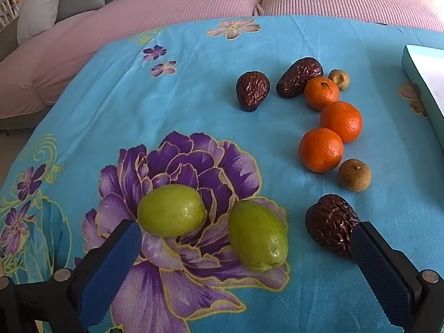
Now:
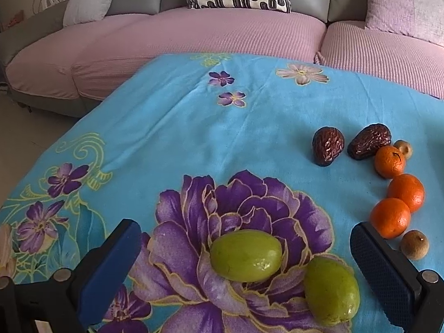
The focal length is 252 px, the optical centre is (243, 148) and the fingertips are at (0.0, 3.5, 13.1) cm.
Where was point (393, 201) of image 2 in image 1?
[318, 131]
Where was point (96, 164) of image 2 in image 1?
[51, 160]
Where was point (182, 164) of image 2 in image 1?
[119, 140]
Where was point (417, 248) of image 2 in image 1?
[355, 177]
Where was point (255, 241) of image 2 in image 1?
[171, 194]
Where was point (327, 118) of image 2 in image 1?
[256, 64]
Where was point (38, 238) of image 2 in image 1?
[16, 239]
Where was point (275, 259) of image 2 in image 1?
[193, 209]
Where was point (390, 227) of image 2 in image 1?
[319, 160]
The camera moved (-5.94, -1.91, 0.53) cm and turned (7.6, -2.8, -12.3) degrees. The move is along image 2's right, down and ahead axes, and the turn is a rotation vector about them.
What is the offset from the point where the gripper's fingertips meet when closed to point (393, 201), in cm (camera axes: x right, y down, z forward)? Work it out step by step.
Same point in image 1: (318, 131)
Lens distortion: too large to triangulate
Estimated depth: about 18.0 cm
Right of the camera: about 12.5 cm
Down from the camera: about 4.5 cm
From the fingertips = (right, down, depth) - fingertips = (12.5, 4.5, 18.0) - (0.0, 3.5, 13.1) = (12.5, 1.0, 4.9) cm
Would closing now pinch that exact spot? no
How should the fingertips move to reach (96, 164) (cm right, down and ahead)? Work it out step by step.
Same point in image 1: (51, 160)
Lens distortion: too large to triangulate
Estimated depth: about 24.7 cm
Right of the camera: about -16.5 cm
Down from the camera: about 1.8 cm
From the fingertips = (right, down, depth) - fingertips = (-16.5, 1.8, 24.7) - (0.0, 3.5, 13.1) = (-16.5, -1.7, 11.6) cm
Would closing now pinch that exact spot? no
